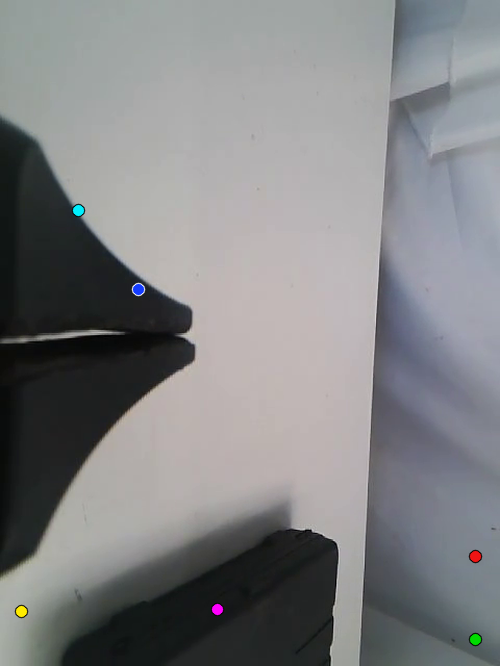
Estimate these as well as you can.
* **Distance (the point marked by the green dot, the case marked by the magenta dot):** 0.605m
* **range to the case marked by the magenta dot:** 0.353m
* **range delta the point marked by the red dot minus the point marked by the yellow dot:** 0.491m
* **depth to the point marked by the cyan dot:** 0.303m
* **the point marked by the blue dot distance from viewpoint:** 0.089m
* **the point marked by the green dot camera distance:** 0.774m
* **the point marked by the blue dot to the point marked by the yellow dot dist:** 0.281m
